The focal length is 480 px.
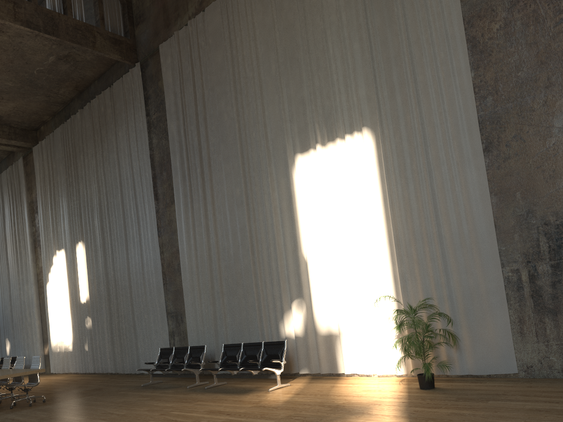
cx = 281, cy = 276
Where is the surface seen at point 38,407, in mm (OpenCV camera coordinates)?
(-4934, 2678, 9821)

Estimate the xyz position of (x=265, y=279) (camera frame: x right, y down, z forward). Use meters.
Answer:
(-0.33, 0.08, 10.29)

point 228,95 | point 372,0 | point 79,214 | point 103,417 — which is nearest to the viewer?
point 103,417

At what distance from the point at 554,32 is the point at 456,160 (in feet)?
6.77

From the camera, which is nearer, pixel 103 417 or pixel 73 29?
pixel 103 417

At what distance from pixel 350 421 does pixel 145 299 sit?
9.07 meters

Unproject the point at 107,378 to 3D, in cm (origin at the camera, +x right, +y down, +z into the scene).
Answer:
(-508, 300, 1411)

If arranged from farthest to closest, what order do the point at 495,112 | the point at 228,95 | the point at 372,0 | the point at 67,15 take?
the point at 67,15, the point at 228,95, the point at 372,0, the point at 495,112

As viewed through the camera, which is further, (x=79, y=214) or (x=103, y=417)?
(x=79, y=214)

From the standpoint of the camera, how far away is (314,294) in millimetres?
9394

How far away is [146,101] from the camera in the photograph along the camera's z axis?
1351 cm

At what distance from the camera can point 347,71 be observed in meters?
8.78

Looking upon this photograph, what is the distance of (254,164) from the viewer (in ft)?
34.3

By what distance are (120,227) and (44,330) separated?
713 cm

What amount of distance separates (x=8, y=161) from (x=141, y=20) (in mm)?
10861

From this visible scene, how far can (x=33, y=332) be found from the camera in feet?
62.0

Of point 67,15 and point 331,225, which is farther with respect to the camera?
point 67,15

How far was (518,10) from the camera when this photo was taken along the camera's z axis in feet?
22.9

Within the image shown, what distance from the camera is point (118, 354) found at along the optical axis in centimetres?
1460

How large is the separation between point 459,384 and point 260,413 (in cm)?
299

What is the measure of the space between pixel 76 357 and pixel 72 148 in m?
7.10

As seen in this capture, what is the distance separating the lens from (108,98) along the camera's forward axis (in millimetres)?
14591

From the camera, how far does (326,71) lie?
910 centimetres
